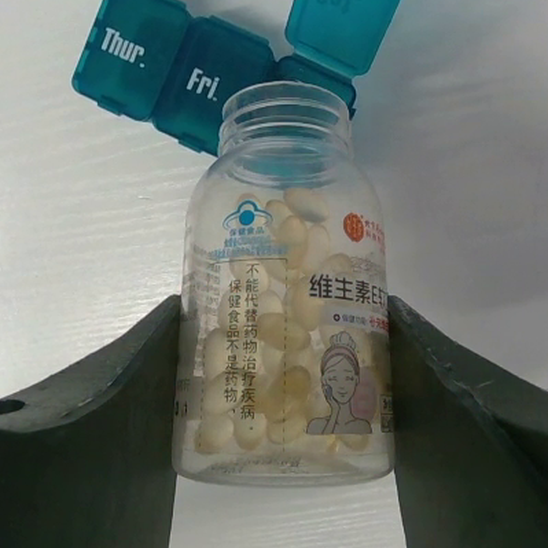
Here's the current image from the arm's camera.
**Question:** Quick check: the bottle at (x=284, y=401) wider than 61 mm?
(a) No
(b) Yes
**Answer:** (a)

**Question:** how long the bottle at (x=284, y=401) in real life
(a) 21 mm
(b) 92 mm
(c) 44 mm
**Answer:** (b)

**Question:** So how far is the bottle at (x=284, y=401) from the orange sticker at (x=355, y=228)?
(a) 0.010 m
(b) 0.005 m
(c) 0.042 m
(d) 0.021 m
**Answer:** (c)

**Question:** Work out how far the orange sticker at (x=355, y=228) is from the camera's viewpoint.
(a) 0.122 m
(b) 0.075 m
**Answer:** (a)

